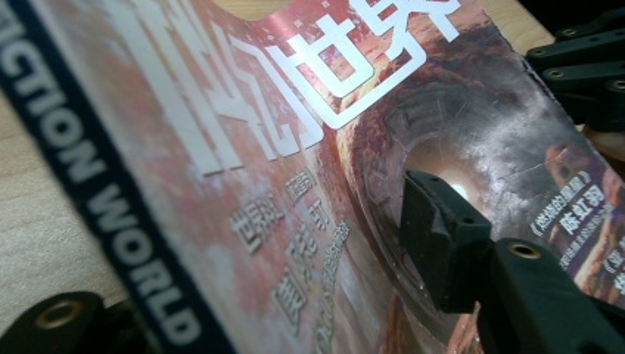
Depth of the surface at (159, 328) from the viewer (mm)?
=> That's 36 millimetres.
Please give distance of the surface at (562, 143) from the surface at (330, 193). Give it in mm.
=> About 97 millimetres, straight-line.
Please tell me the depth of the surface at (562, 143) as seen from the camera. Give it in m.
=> It's about 0.126 metres away.
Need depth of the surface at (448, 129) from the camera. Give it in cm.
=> Estimated at 13.2 centimetres.
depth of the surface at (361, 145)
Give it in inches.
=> I'd say 4.8 inches.
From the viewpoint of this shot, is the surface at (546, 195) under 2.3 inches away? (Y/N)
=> N
